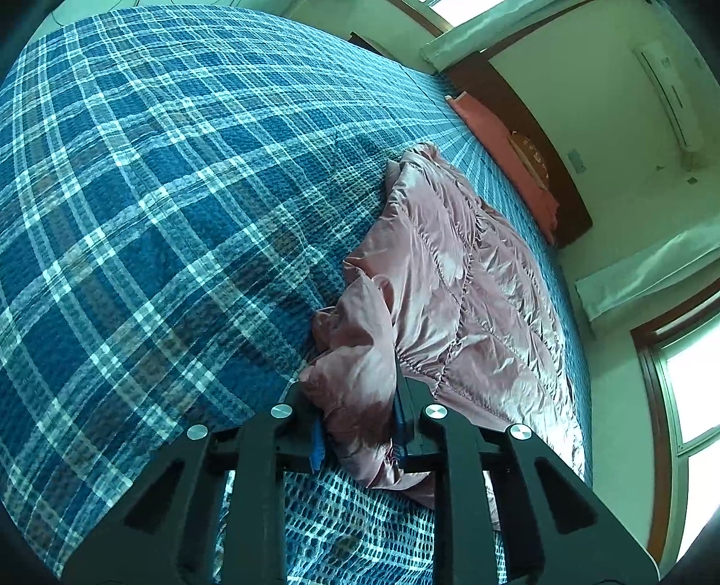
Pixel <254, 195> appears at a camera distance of 13 cm.
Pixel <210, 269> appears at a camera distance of 10 cm.
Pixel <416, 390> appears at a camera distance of 9 cm.
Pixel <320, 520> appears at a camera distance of 8 cm.
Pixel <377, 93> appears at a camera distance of 36 cm.
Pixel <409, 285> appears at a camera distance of 14 cm.
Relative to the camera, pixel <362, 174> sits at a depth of 21 cm.
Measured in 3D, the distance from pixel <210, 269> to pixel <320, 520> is 11 cm.
